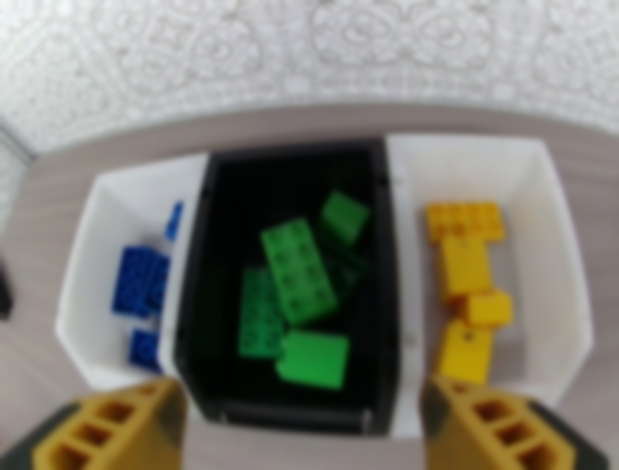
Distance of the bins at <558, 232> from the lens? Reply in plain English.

The distance from the camera to the bins at <558, 232> is 15.2 cm.

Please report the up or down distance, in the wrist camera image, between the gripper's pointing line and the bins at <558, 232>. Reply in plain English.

In the gripper's frame, the bins at <558, 232>'s up/down displacement from the approach line is 1.8 cm up.

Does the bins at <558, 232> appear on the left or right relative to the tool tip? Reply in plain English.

Aligning the TCP with the bins at <558, 232> requires a shift to the right.

